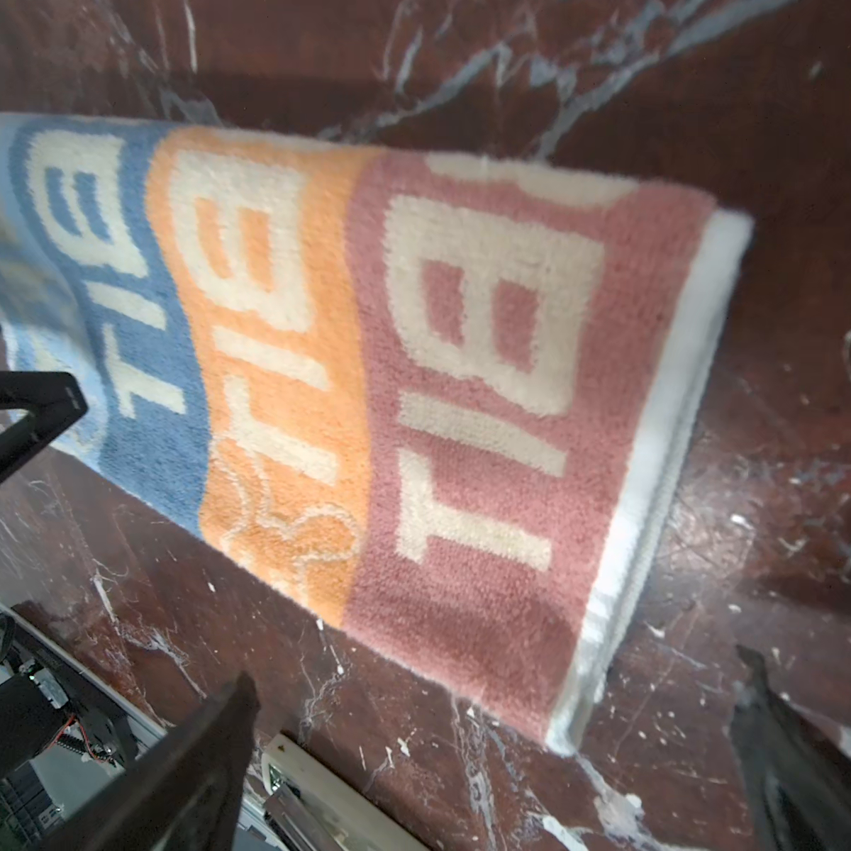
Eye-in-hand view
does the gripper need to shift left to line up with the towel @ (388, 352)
Yes.
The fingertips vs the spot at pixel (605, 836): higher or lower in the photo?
Higher.
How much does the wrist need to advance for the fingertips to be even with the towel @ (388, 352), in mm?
About 41 mm.
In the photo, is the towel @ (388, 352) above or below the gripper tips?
Above.
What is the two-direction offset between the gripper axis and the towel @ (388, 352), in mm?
Left by 21 mm and up by 54 mm.
